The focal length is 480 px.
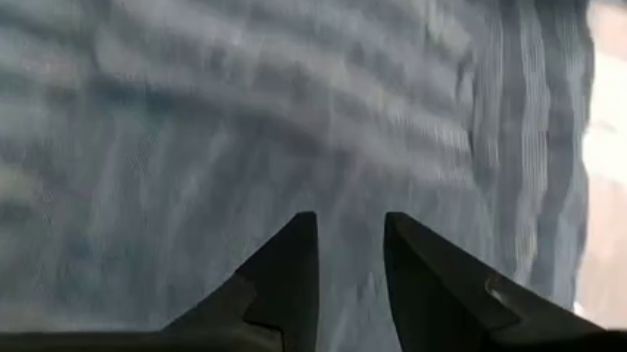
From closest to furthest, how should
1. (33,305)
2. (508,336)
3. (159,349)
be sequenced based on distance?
(159,349), (508,336), (33,305)

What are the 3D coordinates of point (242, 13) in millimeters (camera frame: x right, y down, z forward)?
(-20, -44, 128)

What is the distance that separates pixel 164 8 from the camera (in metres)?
0.120

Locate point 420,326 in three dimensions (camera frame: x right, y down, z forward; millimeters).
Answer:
(18, 25, 81)

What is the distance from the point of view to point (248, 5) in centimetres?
12.8

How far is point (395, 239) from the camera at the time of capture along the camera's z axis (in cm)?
9.3

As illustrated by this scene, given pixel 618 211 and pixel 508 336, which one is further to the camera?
pixel 618 211

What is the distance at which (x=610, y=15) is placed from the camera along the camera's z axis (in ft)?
0.626

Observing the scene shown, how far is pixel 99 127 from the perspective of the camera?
0.393 feet

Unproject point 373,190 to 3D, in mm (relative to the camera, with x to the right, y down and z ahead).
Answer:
(18, 4, 145)

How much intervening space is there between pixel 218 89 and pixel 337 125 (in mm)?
36

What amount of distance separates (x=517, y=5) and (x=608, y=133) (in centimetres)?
6.8

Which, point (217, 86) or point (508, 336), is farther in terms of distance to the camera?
point (217, 86)

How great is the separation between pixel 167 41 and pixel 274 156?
0.042m

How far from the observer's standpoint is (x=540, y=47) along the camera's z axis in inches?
6.70

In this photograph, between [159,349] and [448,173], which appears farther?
[448,173]

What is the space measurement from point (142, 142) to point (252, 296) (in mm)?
72

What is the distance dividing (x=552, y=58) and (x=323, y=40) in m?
0.091

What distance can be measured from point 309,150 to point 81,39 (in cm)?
6.6

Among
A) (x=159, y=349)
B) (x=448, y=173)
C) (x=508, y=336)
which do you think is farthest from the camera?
(x=448, y=173)

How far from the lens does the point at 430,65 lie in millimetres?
153

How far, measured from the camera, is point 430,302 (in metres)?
0.076

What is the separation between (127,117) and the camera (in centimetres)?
12.3
